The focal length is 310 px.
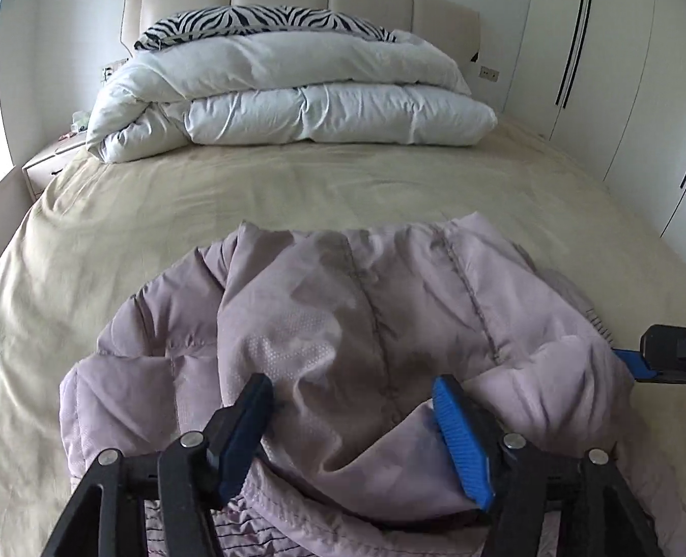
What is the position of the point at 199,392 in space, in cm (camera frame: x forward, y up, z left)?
(15.5, -6.4, 8.2)

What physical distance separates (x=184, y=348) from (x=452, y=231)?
0.735 ft

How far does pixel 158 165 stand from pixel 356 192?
1.250ft

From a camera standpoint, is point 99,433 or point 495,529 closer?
point 495,529

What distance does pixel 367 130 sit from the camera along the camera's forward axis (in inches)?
23.74

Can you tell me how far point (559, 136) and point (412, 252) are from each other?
1.983 m

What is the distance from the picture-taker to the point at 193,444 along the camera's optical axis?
0.219ft

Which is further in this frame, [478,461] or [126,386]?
[126,386]

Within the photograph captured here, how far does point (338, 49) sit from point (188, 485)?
67.6cm

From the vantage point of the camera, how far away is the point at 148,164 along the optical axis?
490mm

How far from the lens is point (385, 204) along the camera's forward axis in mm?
438

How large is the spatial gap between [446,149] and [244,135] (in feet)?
1.489

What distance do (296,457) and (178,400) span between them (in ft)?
0.308

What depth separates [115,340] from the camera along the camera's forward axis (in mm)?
186

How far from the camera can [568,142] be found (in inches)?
54.81

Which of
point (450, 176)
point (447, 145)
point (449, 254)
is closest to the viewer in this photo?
point (449, 254)

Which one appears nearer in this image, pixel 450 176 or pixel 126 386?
pixel 126 386

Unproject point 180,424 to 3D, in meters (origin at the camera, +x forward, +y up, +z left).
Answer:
(0.140, -0.078, 0.090)

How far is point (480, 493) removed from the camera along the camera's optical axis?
59 mm

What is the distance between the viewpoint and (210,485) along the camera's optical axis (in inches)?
2.32

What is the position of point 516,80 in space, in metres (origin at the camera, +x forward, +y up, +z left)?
(1.597, 1.405, -1.184)

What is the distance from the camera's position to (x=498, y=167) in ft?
2.074

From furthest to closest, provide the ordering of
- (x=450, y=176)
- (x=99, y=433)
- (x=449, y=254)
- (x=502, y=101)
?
1. (x=502, y=101)
2. (x=450, y=176)
3. (x=449, y=254)
4. (x=99, y=433)
